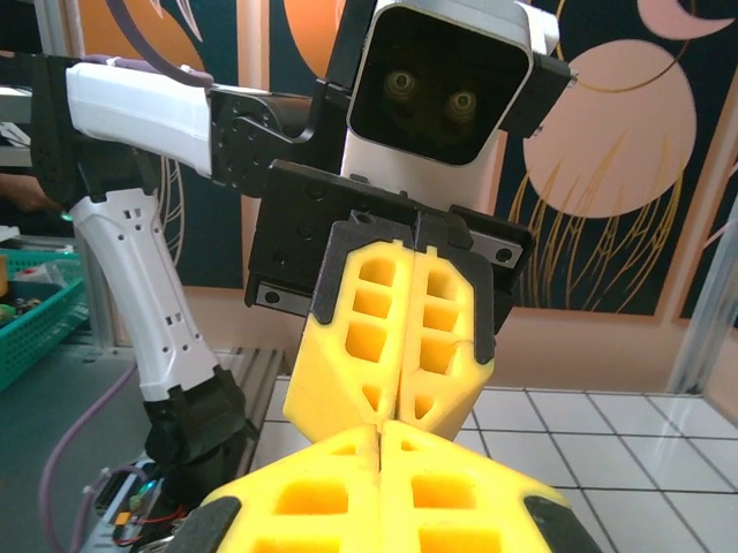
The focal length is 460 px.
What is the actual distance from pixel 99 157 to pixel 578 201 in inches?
25.40

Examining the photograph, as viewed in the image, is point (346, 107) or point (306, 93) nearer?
point (346, 107)

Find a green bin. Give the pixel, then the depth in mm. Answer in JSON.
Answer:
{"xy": [31, 316], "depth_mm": 647}

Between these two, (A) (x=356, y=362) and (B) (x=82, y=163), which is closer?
(A) (x=356, y=362)

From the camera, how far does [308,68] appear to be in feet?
2.085

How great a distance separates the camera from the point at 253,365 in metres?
0.745

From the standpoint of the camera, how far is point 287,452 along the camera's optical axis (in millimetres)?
572

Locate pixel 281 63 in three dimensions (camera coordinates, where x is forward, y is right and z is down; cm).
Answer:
(63.3, -12.1, -30.4)

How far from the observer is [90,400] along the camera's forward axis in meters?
0.631

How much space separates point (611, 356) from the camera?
0.804 meters

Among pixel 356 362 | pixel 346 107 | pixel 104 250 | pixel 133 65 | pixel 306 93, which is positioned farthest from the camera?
pixel 306 93

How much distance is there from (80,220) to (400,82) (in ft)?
1.226

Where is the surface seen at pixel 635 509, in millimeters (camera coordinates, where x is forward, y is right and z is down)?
(523, 310, 265)

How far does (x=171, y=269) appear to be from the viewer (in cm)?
43.4

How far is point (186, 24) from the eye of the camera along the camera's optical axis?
0.613 metres

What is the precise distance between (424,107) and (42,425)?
667mm

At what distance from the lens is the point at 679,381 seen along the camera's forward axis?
816 mm

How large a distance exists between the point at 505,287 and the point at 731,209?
75.3cm
